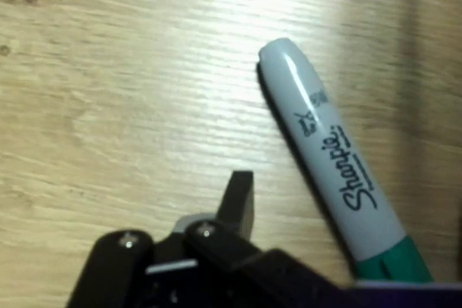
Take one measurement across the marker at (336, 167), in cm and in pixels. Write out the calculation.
Actual size ≈ 2.1 cm
Endpoints: (313, 180), (361, 155)
Size in the image = sqrt((361 - 313)^2 + (180 - 155)^2) = 54 px
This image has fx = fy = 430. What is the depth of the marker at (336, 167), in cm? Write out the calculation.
Distance = focal length * actual size / size in the image = 430 * 2.1 / 54 = 16.7 cm
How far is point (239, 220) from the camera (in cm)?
12.7
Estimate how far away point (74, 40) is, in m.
0.173
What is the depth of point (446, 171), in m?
0.182
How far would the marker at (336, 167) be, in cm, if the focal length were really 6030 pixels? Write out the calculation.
Distance = focal length * actual size / size in the image = 6030 * 2.1 / 54 = 234.5 cm
